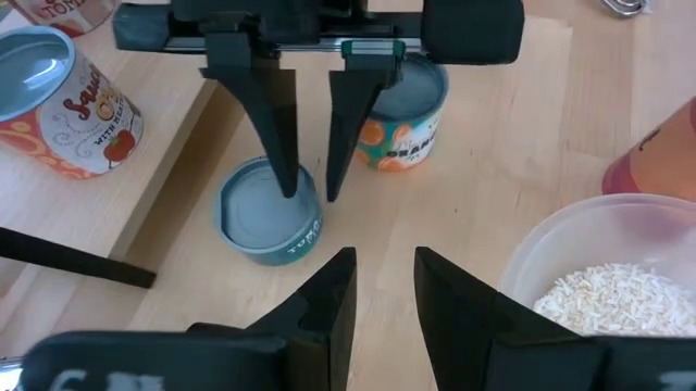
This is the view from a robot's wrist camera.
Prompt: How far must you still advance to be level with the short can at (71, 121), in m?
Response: 0.086 metres.

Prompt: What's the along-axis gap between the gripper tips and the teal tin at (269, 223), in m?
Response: 0.098 metres.

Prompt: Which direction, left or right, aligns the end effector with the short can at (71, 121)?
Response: Left.

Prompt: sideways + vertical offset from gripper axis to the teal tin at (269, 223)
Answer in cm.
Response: Left: 6.0 centimetres, then down: 3.1 centimetres.

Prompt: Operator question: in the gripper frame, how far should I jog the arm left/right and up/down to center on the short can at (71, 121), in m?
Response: Left: 0.155 metres, then up: 0.032 metres.

